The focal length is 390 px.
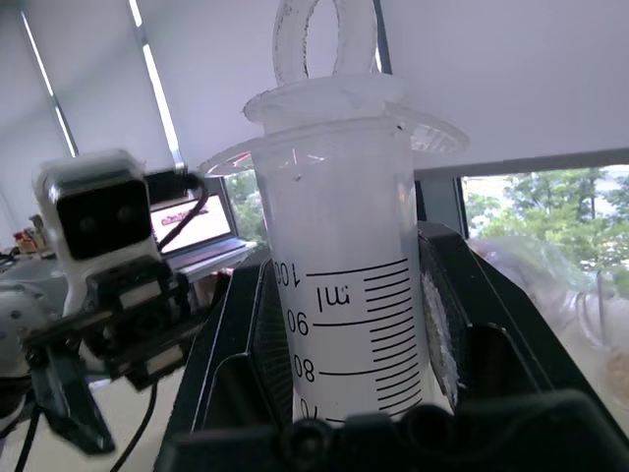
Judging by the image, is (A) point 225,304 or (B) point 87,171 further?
(B) point 87,171

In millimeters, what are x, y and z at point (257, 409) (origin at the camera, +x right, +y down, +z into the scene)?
(-9, 29, 64)

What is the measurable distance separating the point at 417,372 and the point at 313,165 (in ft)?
0.161

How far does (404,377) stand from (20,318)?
24.5 cm

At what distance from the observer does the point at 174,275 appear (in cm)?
18.5

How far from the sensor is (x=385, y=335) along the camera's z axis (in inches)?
3.11

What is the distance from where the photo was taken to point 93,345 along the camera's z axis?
0.563 ft

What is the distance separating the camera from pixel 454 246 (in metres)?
0.078

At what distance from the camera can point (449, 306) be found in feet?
0.219

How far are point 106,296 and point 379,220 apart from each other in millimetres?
140

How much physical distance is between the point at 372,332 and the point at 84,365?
14.4 centimetres

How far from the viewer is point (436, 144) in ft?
0.282

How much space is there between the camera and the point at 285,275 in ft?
0.270

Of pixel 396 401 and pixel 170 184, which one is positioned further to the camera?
pixel 170 184

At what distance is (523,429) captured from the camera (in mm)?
53

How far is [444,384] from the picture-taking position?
7.3 cm

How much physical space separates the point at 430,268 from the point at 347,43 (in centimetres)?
4.8

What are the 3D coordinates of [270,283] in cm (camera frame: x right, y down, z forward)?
(-0.8, 1.0, 8.3)

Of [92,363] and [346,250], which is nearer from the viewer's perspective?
[346,250]

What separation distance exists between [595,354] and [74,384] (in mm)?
420

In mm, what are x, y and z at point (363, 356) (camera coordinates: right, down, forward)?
(11, 25, 79)
